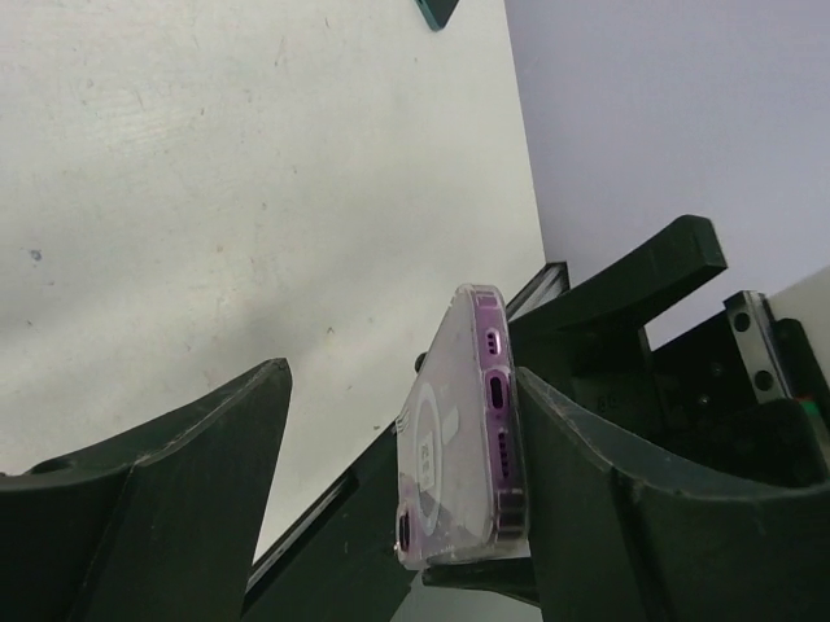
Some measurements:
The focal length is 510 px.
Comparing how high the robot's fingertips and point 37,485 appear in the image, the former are higher.
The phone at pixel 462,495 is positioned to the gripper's right.
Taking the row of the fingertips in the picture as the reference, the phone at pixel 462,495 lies below it.
